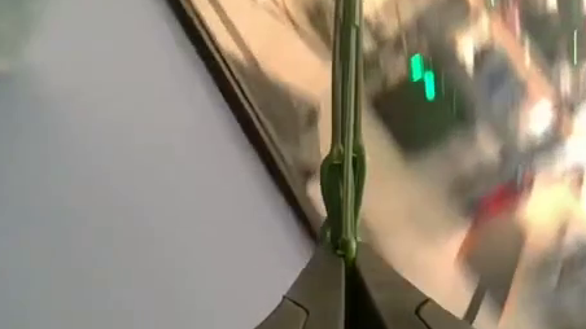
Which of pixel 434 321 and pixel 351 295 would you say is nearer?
pixel 434 321

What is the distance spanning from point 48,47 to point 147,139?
4.15 inches

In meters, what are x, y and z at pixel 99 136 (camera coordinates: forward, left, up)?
(0.341, 0.155, 0.022)

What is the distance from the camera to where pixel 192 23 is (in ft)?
1.632

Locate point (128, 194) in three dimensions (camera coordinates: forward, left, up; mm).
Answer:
(332, 129, -24)

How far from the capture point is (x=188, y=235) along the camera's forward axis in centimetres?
34.9

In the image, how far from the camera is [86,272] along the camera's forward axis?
280 millimetres

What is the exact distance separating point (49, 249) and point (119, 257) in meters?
0.045

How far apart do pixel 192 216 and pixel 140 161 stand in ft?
0.209

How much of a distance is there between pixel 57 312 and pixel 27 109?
0.499ft

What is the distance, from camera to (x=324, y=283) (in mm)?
79

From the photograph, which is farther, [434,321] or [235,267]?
[235,267]

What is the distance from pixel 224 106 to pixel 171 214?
0.515 feet

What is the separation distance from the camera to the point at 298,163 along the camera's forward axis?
0.474 metres

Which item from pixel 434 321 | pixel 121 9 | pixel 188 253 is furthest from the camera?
pixel 121 9

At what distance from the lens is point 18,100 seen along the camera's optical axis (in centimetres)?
31.3

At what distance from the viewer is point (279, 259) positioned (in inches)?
15.79

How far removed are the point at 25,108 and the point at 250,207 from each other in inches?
7.95

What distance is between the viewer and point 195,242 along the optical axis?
0.349 m

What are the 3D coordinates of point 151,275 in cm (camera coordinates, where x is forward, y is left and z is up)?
(30.9, 10.6, -8.3)

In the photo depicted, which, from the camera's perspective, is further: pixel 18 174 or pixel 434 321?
pixel 18 174

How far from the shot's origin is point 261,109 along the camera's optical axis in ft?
1.584

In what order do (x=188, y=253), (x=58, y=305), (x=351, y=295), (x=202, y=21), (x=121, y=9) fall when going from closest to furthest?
(x=351, y=295) → (x=58, y=305) → (x=188, y=253) → (x=121, y=9) → (x=202, y=21)
